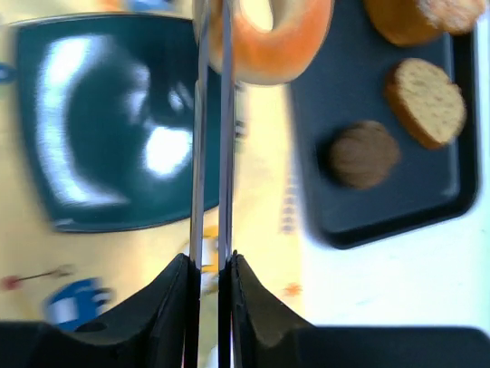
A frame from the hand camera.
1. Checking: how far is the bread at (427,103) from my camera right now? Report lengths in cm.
Around 40.5 centimetres
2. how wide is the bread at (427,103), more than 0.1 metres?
No
